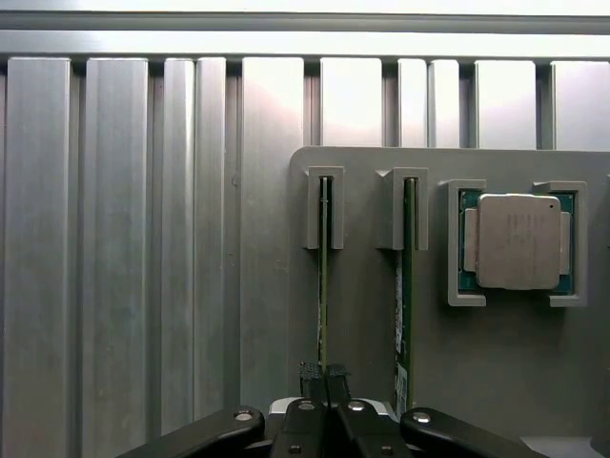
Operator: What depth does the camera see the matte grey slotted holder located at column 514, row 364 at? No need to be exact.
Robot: Around 182 mm.
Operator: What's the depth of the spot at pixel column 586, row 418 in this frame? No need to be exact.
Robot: Around 183 mm.
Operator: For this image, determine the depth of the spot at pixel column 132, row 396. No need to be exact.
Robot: Around 187 mm.
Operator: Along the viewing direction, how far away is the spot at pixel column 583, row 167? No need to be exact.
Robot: Around 185 mm.
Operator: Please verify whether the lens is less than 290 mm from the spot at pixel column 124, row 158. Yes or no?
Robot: Yes.
